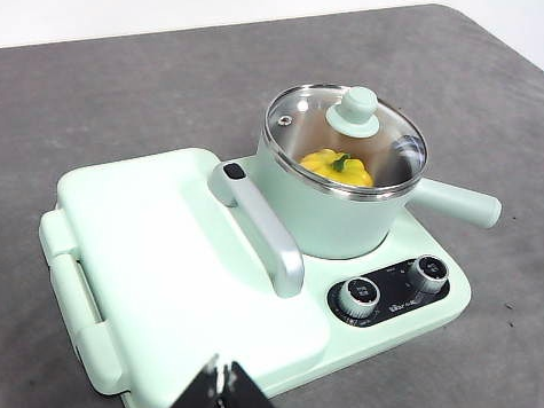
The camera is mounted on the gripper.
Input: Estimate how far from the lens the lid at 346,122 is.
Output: 46.5 cm.
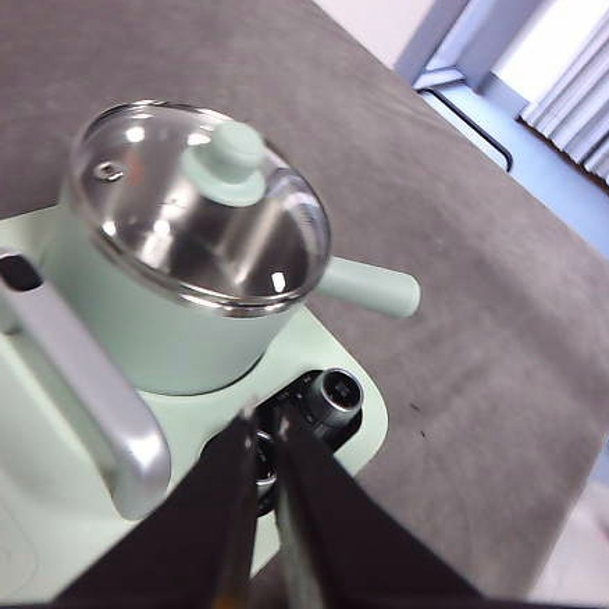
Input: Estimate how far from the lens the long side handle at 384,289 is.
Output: 42.2 cm.
